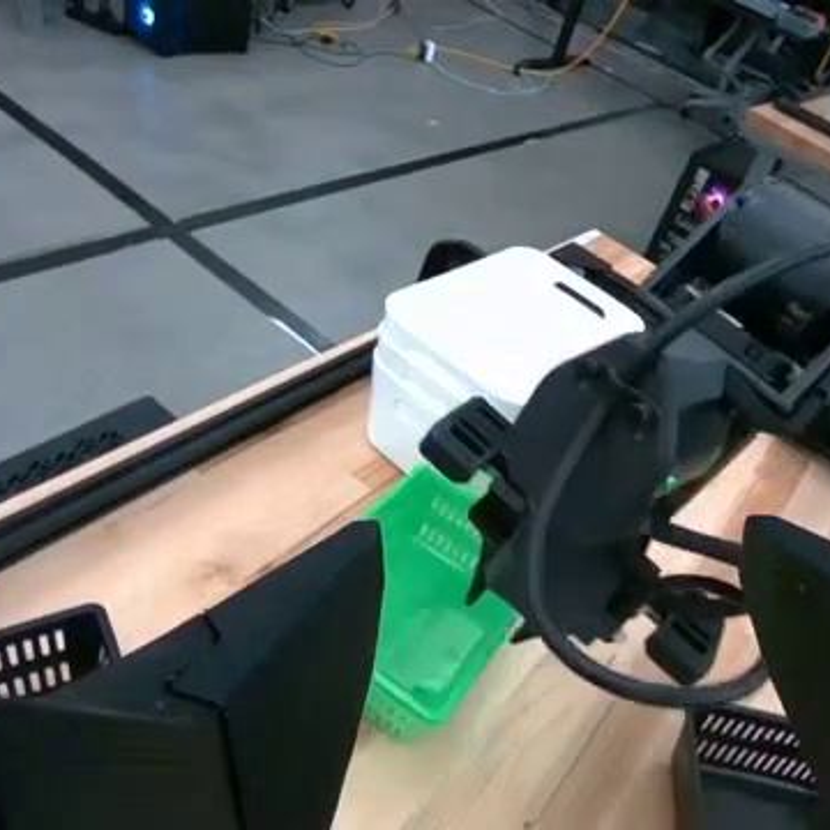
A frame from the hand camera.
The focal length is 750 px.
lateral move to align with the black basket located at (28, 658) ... 25 cm to the left
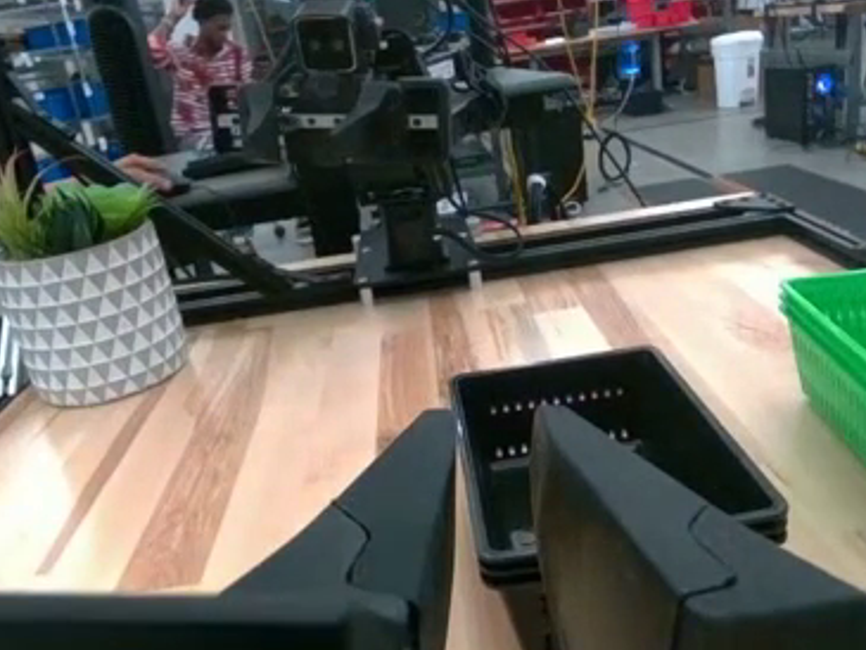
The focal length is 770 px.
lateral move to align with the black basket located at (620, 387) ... 10 cm to the right
